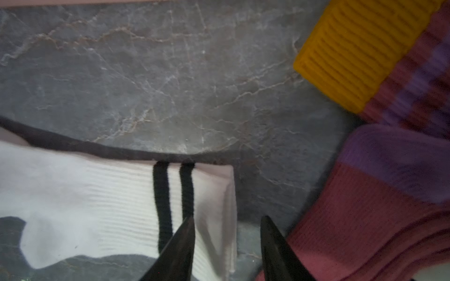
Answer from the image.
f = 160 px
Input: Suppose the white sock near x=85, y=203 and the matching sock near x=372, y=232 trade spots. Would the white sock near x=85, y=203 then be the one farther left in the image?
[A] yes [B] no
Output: B
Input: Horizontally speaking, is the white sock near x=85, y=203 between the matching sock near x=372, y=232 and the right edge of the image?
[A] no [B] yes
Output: A
